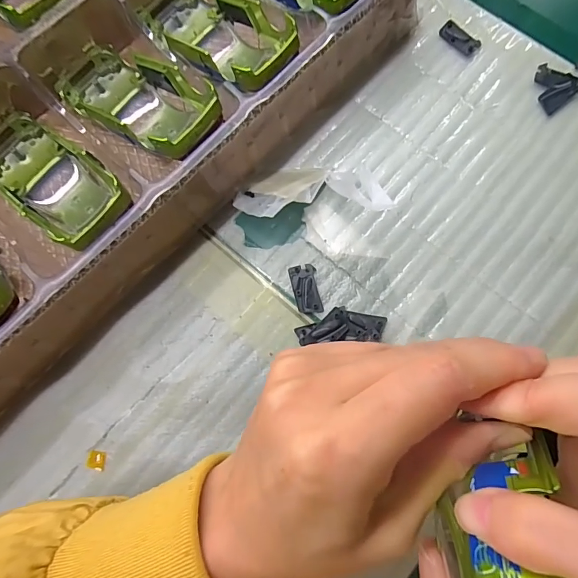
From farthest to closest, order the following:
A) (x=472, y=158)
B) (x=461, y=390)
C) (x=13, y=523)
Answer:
(x=472, y=158) → (x=13, y=523) → (x=461, y=390)

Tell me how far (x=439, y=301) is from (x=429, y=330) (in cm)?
2.1

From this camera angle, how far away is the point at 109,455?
258 millimetres

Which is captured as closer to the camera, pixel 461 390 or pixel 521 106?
pixel 461 390

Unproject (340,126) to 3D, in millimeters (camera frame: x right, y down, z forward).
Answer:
(39, -121, 301)

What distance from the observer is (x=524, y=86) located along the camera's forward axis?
29.3 centimetres

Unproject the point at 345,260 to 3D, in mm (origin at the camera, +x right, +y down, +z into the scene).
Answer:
(39, -19, 274)

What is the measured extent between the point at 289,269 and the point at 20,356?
0.170 m

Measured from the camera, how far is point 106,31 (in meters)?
0.312

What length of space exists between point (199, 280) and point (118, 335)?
0.064 metres

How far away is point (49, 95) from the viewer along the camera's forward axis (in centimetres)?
29.1

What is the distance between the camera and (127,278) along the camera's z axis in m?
0.273

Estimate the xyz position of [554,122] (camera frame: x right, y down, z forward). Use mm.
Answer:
(197, -123, 287)

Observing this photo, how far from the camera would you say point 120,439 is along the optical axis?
0.260 metres

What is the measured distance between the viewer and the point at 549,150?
0.282 metres

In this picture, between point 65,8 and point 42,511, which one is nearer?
point 42,511

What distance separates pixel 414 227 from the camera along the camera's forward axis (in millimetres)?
276

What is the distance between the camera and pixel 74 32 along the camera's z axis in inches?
11.89

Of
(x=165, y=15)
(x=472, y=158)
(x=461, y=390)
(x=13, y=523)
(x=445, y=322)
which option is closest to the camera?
(x=461, y=390)

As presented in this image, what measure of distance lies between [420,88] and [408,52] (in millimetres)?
34

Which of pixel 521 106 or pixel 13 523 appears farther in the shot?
pixel 521 106

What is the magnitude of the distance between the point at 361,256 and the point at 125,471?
20.5 centimetres
